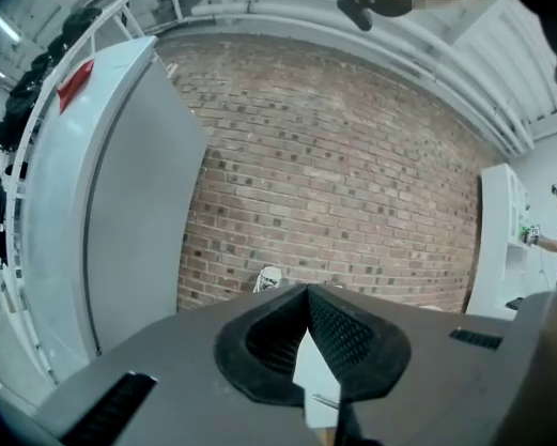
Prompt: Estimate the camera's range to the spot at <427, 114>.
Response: 0.770 m, roughly.

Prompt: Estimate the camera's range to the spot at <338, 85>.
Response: 0.780 m, roughly.

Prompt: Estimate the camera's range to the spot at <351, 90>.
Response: 0.779 m, roughly.

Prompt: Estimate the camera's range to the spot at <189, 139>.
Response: 0.575 m, roughly.

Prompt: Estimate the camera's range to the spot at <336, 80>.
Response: 0.780 m, roughly.

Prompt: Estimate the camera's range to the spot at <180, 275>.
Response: 0.809 m, roughly.

